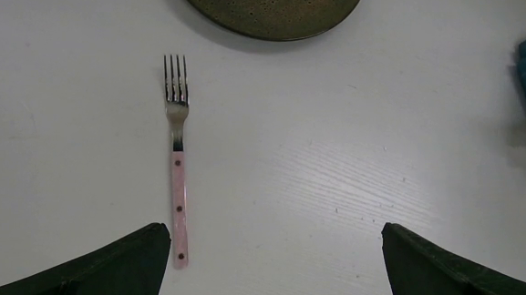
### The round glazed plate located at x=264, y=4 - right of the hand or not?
no

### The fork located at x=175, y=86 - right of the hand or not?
no

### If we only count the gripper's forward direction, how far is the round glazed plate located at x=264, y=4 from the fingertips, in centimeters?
33.7 cm

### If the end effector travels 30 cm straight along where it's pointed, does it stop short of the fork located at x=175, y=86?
no

